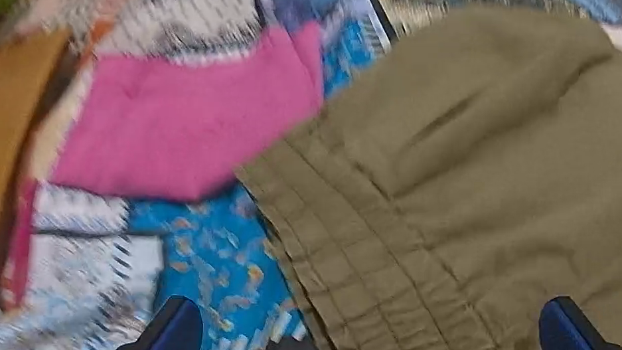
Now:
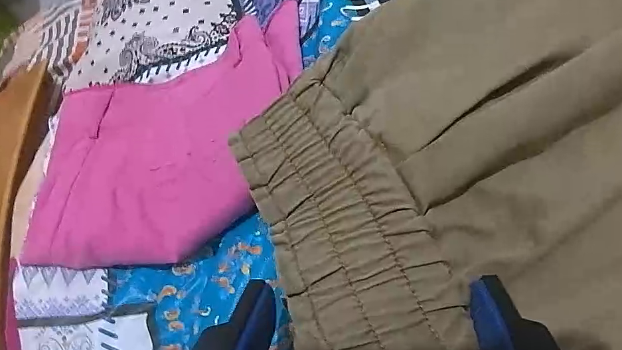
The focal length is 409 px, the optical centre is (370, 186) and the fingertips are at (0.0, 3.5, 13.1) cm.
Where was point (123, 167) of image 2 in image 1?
[154, 124]
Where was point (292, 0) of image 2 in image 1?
[315, 23]
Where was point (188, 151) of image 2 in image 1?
[216, 119]
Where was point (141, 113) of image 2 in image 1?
[175, 85]
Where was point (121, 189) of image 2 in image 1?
[150, 140]
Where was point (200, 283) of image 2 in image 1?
[211, 219]
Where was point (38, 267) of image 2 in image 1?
[65, 188]
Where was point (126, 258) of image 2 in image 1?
[150, 192]
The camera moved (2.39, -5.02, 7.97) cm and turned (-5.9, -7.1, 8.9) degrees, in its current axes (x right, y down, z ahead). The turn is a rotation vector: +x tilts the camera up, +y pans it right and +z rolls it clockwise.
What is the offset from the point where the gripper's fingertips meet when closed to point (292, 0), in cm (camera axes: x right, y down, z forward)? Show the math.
In image 1: (315, 23)
Lens distortion: noticeable, but triangulation still works here
Without the rotation = (315, 23) rotated by (5.9, 7.1, -8.9) degrees = (336, -18)
Shift in x = 336 − 292 = 44 px
Pixels from centre = 336 − 370 = -34 px
Depth = (focal length × move right − pixels from centre × move ahead) ÷ shift = (409 × 2.39 − (-34) × 7.97) ÷ 44 = (977.51 − (-270.98)) ÷ 44 = 1248.49 ÷ 44 = 28.4 cm
Right of the camera ≈ -6.0 cm
Down from the camera ≈ -14.1 cm
From the fingertips = (right, down, depth) − fingertips = (-6.0, -14.1, 28.4) − (0.0, 3.5, 13.1) = (-6.0, -17.6, 15.3) cm
Would closing now pinch that exact spot? no
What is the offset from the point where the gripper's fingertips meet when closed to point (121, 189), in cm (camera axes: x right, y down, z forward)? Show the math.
In image 1: (150, 140)
Lens distortion: too large to triangulate
Estimated depth ≈ 25.1 cm
Right of the camera ≈ -17.7 cm
Down from the camera ≈ 0.3 cm
From the fingertips = (right, down, depth) − fingertips = (-17.7, 0.3, 25.1) − (0.0, 3.5, 13.1) = (-17.7, -3.2, 12.0) cm
Would closing now pinch that exact spot? no
